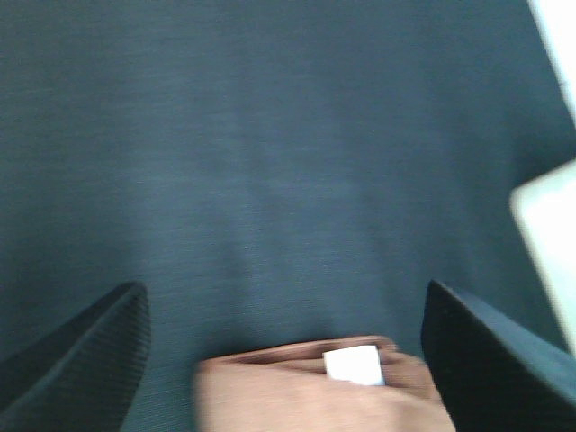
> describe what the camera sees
Two dark gripper fingers sit over a dark blue-grey surface, with a brown item and a small white piece at the bottom and blurry white shapes along the right edge.
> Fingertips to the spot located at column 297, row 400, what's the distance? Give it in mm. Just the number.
206
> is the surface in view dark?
Yes, it's a dark blue-grey surface.
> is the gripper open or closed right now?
The gripper is open.
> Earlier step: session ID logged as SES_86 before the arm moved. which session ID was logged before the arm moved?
The session ID was SES_86.
